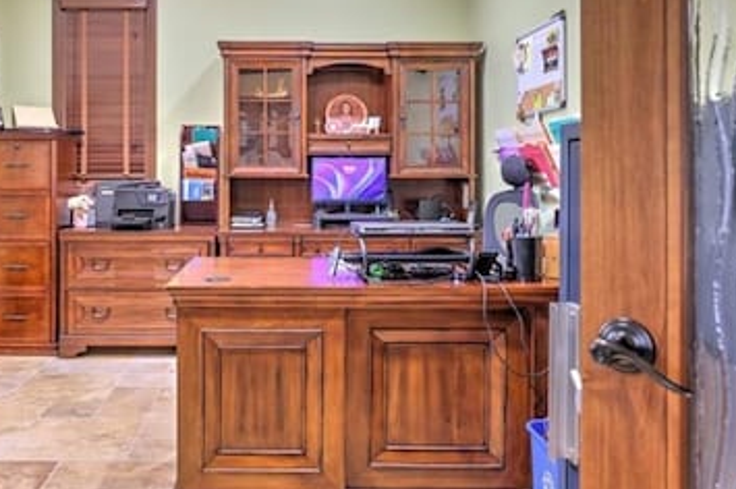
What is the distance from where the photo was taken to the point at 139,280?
15.1 ft

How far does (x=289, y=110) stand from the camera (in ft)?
15.7

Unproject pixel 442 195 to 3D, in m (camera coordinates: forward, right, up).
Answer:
(5.24, 0.54, 0.38)

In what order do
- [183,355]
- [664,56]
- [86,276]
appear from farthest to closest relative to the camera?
[86,276], [183,355], [664,56]

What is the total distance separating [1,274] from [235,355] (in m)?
2.88

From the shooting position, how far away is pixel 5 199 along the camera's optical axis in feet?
14.0

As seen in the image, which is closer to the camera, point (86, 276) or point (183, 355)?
point (183, 355)

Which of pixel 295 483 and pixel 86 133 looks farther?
pixel 86 133

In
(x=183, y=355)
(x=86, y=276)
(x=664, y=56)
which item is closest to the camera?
(x=664, y=56)

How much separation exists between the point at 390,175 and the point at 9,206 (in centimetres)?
267

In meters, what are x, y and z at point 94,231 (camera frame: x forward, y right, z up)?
(4.52, -1.91, 0.09)

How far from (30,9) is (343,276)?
3.81 meters

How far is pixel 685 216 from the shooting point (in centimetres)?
93

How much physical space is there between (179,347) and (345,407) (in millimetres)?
607

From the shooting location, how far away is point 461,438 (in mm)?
2503

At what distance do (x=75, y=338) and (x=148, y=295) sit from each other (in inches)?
22.6

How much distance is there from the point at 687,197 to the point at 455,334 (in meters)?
1.57

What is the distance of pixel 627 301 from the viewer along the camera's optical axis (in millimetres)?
978

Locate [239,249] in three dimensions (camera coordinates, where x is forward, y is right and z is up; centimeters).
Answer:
(464, -90, -3)

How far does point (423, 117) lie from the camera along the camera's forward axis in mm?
4930

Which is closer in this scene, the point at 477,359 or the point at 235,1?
the point at 477,359

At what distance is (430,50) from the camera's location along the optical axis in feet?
15.8

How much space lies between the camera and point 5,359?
437 cm
